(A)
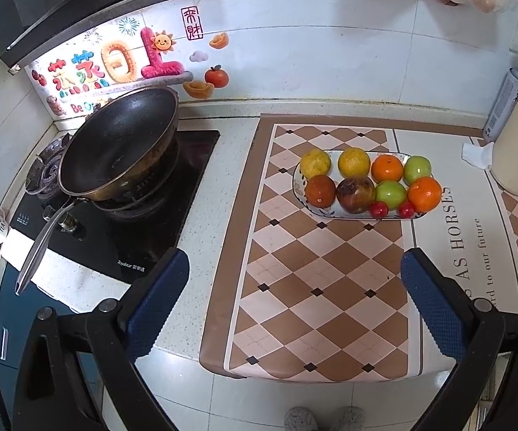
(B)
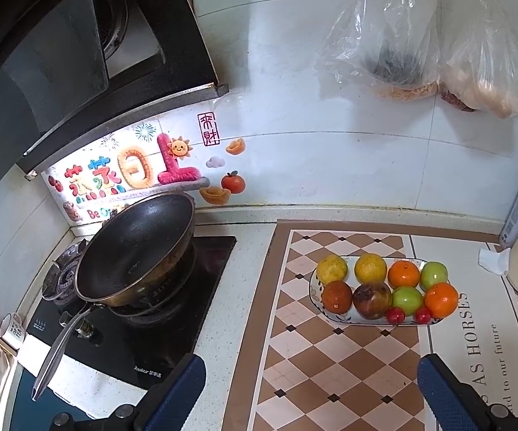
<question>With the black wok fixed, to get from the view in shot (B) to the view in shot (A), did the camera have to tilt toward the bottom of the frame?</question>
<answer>yes</answer>
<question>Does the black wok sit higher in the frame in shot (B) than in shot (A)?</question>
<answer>no</answer>
